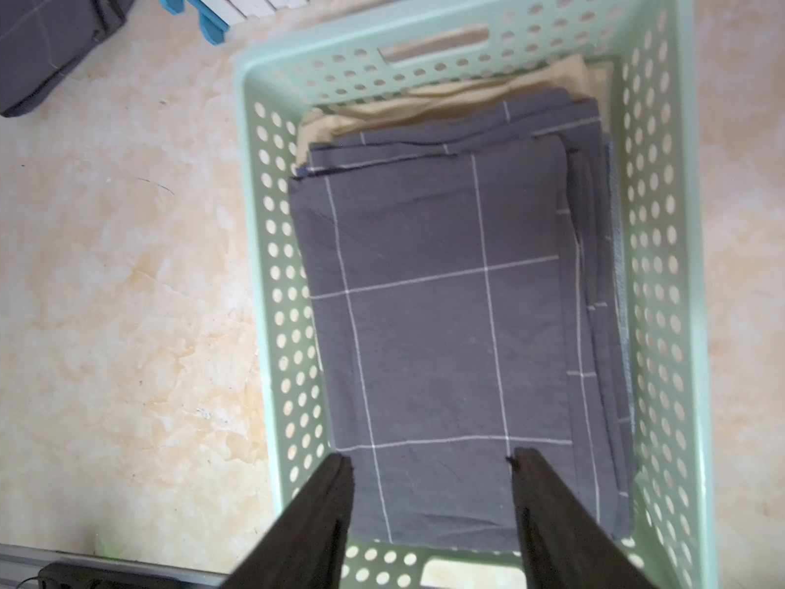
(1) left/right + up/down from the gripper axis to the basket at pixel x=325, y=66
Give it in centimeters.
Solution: left: 6.5, up: 11.4
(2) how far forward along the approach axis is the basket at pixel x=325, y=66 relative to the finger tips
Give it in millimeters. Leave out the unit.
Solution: 185
